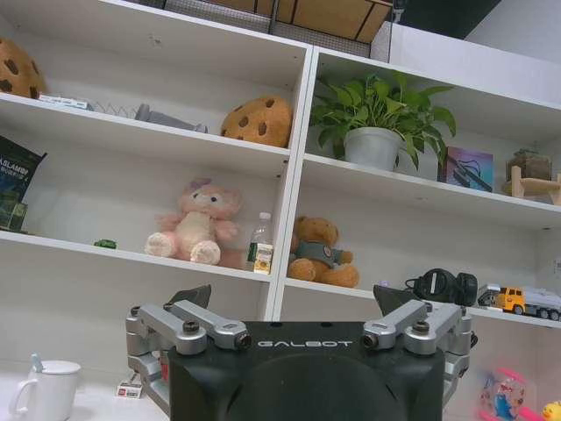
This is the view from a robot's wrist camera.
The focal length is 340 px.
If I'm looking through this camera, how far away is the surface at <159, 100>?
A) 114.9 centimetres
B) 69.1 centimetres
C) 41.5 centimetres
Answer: A) 114.9 centimetres
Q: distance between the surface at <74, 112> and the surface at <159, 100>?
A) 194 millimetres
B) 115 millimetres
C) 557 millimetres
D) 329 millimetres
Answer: D) 329 millimetres
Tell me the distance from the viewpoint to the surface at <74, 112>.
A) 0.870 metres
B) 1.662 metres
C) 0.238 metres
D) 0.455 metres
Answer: A) 0.870 metres
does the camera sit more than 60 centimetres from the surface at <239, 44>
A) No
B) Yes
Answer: B) Yes
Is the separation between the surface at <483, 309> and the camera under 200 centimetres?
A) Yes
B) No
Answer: A) Yes
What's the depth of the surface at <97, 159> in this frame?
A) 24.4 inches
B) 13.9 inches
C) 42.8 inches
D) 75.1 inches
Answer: C) 42.8 inches
